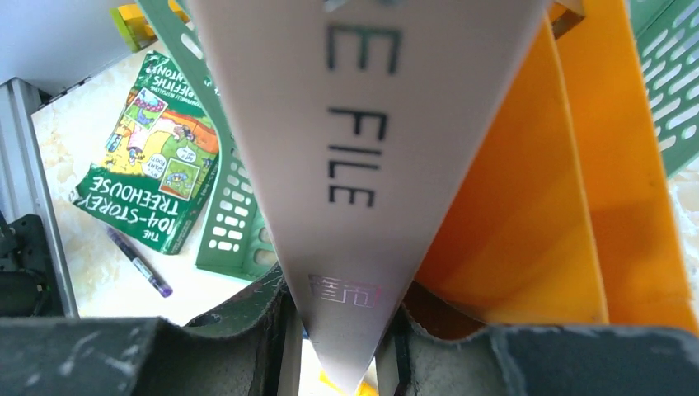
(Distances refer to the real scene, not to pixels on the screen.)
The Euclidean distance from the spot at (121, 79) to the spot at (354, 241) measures 53cm.
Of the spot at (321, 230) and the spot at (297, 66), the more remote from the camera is the spot at (321, 230).
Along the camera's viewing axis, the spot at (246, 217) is 37cm out.
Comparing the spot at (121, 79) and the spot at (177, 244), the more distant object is the spot at (121, 79).
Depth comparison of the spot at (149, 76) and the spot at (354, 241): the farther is the spot at (149, 76).
